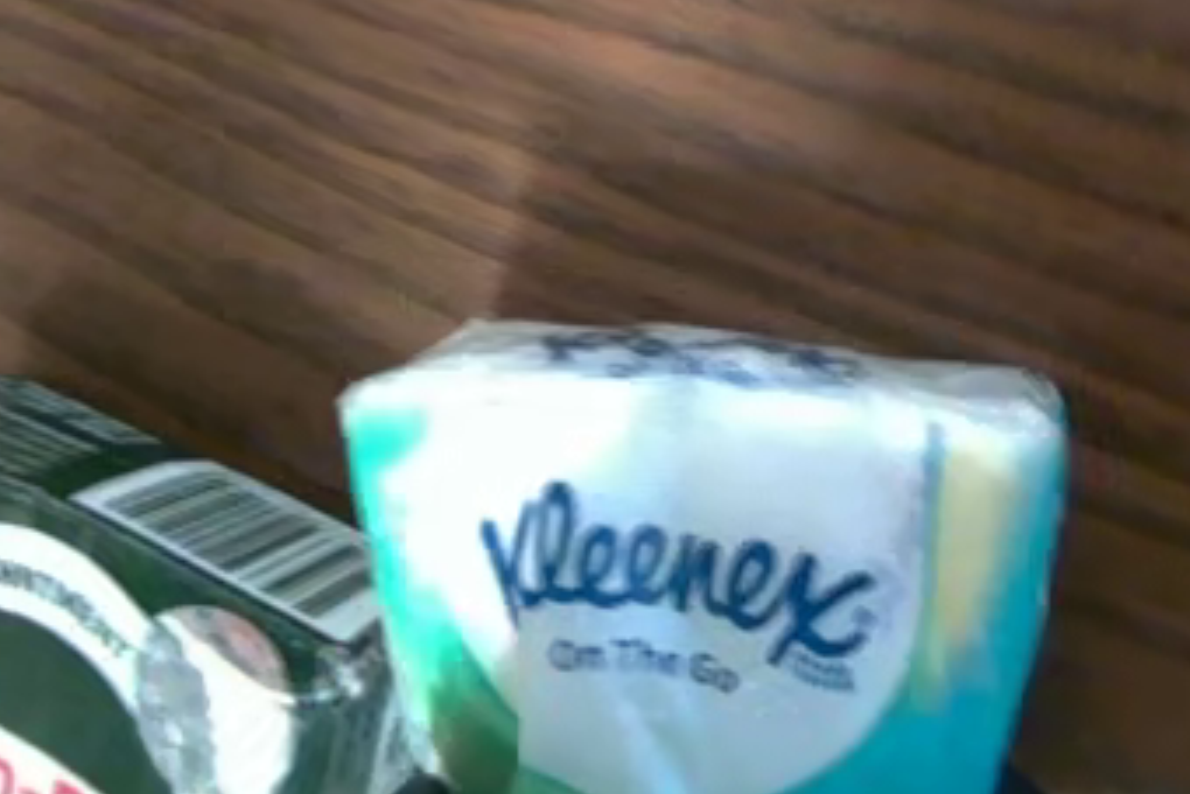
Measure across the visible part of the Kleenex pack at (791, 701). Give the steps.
Actual size ≈ 4.4 cm
Endpoints: (404, 701), (1020, 701)
Size in the image = 1020 − 404 = 616 px
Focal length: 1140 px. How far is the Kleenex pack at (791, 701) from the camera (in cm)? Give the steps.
Distance from the camera = focal length × actual size ÷ size in the image = 1140 × 4.4 ÷ 616 = 8.1 cm
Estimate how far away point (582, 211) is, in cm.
10.5
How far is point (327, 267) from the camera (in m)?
0.115
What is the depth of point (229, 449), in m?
0.123
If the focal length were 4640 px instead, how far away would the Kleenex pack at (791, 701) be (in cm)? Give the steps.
Distance from the camera = focal length × actual size ÷ size in the image = 4640 × 4.4 ÷ 616 = 33.1 cm
